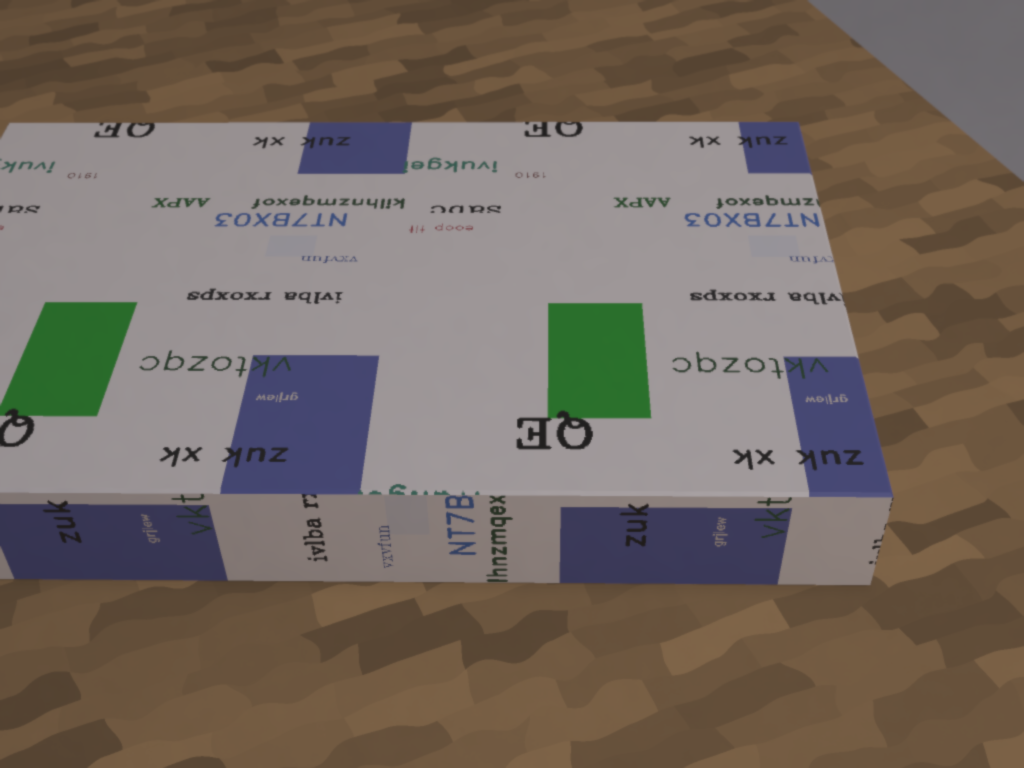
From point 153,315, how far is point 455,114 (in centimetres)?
17.0

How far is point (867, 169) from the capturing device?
45.1cm

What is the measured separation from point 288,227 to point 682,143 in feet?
0.400

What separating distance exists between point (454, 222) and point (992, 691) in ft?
0.611

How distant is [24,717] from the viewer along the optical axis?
298 millimetres

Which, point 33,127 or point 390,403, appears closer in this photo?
point 390,403

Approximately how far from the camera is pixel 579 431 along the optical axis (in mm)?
315

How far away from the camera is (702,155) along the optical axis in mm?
400

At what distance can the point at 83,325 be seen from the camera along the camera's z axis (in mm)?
346

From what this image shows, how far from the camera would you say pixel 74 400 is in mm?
326

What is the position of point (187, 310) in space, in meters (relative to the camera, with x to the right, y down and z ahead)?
(-0.085, -0.019, 0.350)

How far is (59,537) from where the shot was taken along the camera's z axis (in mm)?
315

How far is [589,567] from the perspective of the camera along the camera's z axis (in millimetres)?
319

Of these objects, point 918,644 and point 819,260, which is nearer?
point 918,644

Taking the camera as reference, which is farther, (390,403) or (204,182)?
(204,182)

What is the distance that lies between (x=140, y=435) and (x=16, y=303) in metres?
0.066

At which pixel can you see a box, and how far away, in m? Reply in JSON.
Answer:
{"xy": [428, 356], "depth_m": 0.336}

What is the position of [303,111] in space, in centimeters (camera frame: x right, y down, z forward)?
(-7.6, -9.9, 48.4)
